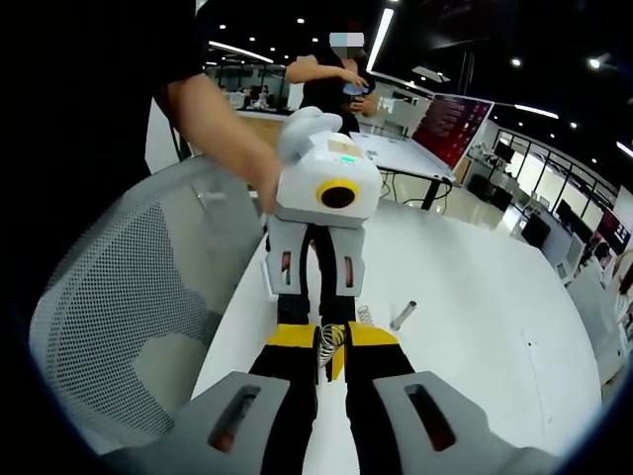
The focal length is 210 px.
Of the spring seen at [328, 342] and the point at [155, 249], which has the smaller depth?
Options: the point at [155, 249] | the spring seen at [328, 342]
the spring seen at [328, 342]
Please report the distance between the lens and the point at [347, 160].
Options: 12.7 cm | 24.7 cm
12.7 cm
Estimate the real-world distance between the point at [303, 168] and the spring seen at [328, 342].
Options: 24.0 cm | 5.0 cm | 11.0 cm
11.0 cm
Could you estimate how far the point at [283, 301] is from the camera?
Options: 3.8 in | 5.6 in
5.6 in
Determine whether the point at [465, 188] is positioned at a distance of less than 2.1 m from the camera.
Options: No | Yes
No
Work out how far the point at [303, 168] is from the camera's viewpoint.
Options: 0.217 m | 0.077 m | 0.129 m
0.129 m
